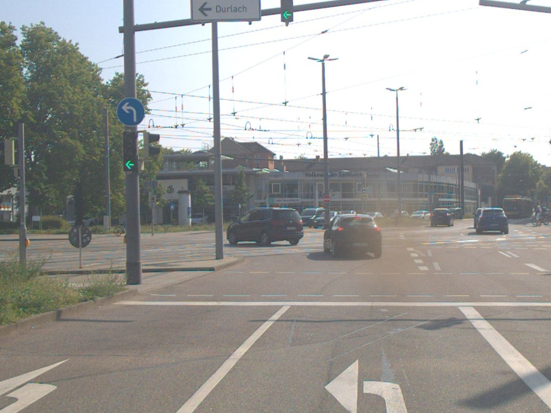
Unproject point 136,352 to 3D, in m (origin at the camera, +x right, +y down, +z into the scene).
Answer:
(-1.50, 1.50, 8.47)

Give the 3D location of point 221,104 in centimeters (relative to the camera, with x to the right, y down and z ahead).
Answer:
(-168, -303, 2437)

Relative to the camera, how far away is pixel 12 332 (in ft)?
31.9

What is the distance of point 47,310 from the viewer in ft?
37.1

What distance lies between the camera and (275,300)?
44.9ft

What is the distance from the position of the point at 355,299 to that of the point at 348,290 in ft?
6.10

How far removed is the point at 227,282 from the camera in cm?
1732

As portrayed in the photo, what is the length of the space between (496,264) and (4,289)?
1530 cm

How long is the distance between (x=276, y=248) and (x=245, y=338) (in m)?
23.2

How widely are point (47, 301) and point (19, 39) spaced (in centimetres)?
7397

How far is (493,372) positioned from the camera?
7498mm

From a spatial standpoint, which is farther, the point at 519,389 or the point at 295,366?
the point at 295,366

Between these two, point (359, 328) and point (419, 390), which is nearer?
point (419, 390)

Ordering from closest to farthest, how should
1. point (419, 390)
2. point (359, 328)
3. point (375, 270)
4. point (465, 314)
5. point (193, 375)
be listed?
point (419, 390)
point (193, 375)
point (359, 328)
point (465, 314)
point (375, 270)

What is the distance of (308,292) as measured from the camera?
1516 centimetres

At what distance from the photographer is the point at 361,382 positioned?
700cm

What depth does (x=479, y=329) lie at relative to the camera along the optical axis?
1026 cm

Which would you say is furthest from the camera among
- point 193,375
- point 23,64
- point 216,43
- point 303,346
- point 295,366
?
point 23,64

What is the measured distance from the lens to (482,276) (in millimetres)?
19087

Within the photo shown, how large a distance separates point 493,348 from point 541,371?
1.39 m

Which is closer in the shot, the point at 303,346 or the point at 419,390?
the point at 419,390

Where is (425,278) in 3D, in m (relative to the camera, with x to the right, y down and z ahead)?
(3.63, 1.66, 18.78)

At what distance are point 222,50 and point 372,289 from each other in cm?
1024
